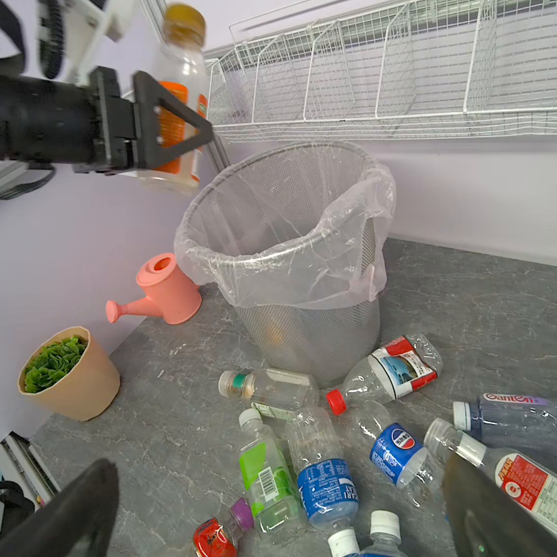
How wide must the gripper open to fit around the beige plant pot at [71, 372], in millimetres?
166
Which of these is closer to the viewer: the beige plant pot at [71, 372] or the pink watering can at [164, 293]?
beige plant pot
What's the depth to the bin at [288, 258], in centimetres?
37.3
